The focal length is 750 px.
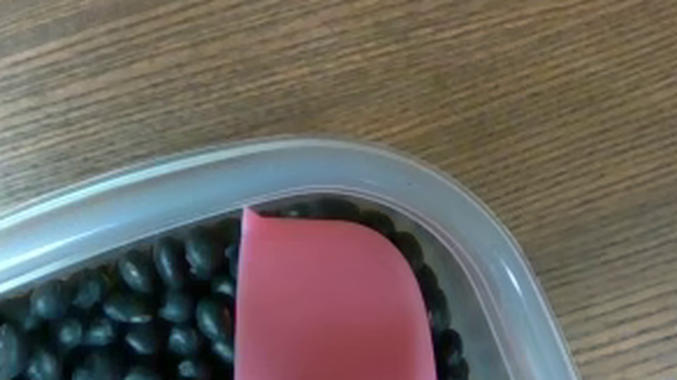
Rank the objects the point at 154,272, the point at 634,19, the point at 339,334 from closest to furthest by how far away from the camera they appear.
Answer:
the point at 339,334
the point at 154,272
the point at 634,19

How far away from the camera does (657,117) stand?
205 millimetres

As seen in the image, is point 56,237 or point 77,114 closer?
point 56,237

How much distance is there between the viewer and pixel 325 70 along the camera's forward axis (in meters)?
0.20

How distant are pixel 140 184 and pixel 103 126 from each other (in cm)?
8.0

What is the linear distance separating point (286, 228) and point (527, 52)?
0.326 feet

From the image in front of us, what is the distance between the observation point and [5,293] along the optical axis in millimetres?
148

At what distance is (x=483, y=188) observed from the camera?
0.21 m

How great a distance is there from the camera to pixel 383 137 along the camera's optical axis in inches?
8.11

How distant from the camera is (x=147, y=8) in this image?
0.20 meters

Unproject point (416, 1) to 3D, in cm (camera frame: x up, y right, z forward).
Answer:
(5.2, 2.1, 20.3)

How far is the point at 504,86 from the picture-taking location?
0.672 ft

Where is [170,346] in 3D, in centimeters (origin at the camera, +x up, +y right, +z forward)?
(-3.2, -3.5, 15.8)

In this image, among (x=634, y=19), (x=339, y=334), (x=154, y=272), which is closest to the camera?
(x=339, y=334)

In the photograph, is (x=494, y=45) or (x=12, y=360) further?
(x=494, y=45)

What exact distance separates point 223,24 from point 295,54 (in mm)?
22

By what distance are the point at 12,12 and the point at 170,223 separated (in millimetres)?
108

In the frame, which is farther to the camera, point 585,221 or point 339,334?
point 585,221

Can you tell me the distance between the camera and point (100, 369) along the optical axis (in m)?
0.15

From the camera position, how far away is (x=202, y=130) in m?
0.21

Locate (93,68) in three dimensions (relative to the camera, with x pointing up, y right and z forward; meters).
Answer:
(0.034, -0.069, 0.206)

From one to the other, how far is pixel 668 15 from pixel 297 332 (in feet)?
0.46

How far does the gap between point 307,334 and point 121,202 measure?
0.04 m
